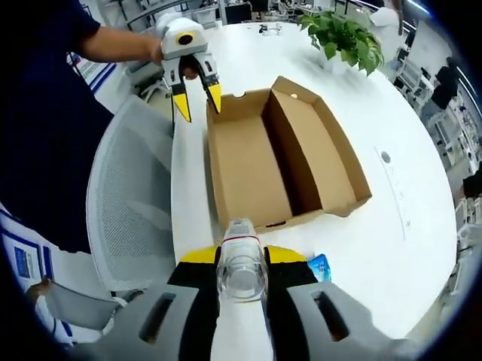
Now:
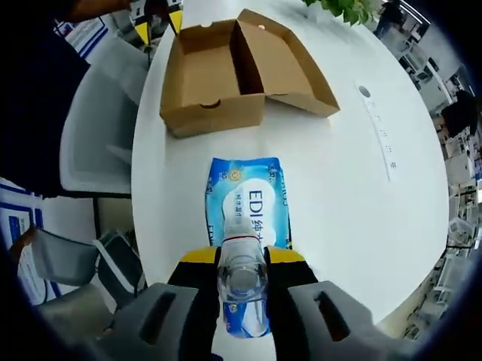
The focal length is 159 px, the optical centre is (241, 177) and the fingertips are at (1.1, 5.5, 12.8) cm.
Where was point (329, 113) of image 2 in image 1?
[363, 203]
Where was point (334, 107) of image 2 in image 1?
[368, 197]
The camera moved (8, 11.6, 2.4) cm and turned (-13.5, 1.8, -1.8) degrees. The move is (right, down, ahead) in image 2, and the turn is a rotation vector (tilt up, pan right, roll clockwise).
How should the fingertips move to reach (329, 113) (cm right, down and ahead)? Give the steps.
Same point in image 1: (363, 203)
Lens distortion: too large to triangulate
Depth ≈ 24.7 cm
Right of the camera ≈ 16.5 cm
Down from the camera ≈ -12.1 cm
Offset = (right, down, depth) − fingertips = (16.5, -12.1, 24.7) − (1.1, 5.5, 12.8) = (15.4, -17.6, 11.9) cm
Would closing now pinch that exact spot? no
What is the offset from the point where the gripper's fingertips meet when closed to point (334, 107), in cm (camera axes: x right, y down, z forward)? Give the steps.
Same point in image 1: (368, 197)
Lens distortion: too large to triangulate
Depth ≈ 22.6 cm
Right of the camera ≈ 16.3 cm
Down from the camera ≈ -12.4 cm
Offset = (right, down, depth) − fingertips = (16.3, -12.4, 22.6) − (1.1, 5.5, 12.8) = (15.2, -17.9, 9.8) cm
Would closing now pinch that exact spot? no
